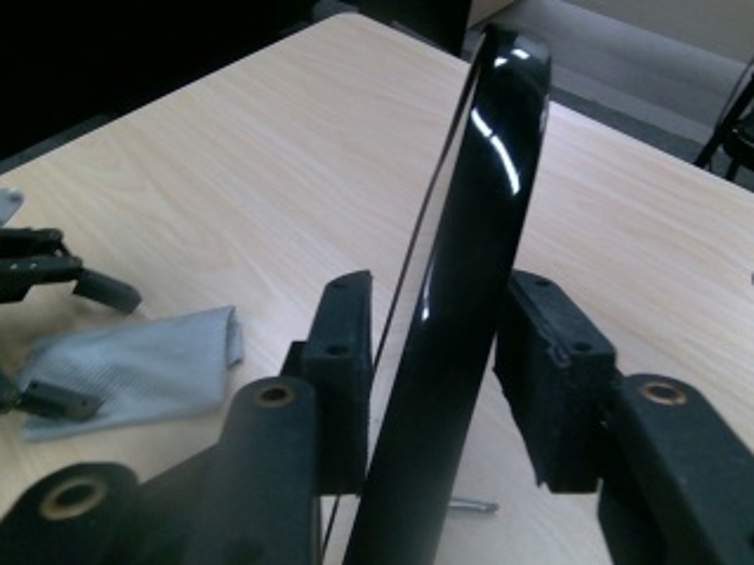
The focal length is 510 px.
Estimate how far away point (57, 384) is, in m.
0.309
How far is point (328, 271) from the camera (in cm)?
37.9
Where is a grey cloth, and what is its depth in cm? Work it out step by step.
Pixel: (149, 366)
Edges: (122, 325), (139, 422)
Span in pixels = sqrt((139 - 122)**2 + (422 - 325)**2) = 98 px
True span ~ 6.4 cm
Distance = focal length * true span / span in pixels = 510 * 6.4 / 98 = 33.3 cm
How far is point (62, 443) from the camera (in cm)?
30.3
